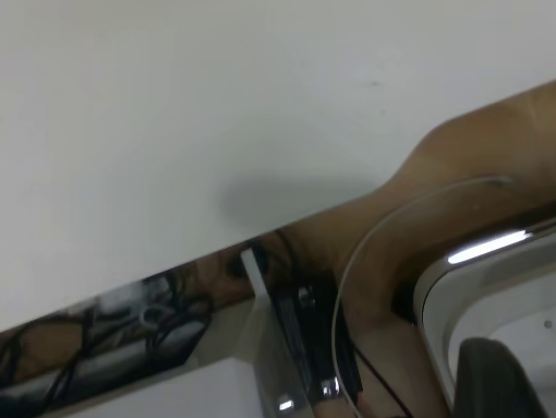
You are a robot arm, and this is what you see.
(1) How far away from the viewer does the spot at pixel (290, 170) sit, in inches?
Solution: It's 15.3 in away.
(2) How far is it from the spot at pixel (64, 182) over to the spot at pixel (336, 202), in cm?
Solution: Just about 15.7 cm.
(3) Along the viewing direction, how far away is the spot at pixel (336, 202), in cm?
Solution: The depth is 39.0 cm.
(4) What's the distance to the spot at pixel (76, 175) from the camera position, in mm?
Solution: The depth is 394 mm.
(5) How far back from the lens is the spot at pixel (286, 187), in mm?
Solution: It's 390 mm away.
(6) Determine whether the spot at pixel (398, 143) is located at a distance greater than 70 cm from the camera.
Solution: No.
